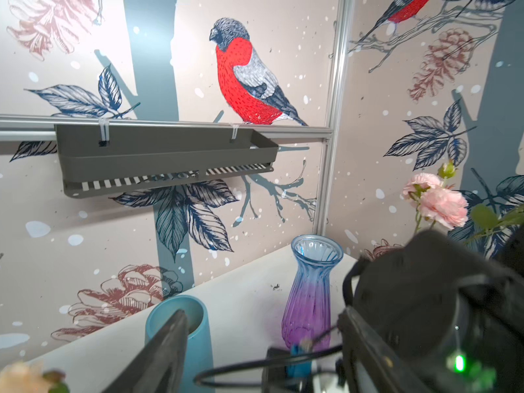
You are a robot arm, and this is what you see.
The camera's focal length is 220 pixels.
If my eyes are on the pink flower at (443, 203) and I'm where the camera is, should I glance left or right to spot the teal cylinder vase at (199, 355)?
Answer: left
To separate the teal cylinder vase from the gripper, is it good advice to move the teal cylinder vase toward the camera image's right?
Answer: no
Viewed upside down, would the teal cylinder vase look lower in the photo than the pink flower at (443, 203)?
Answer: no
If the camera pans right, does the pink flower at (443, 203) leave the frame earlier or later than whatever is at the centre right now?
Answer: later
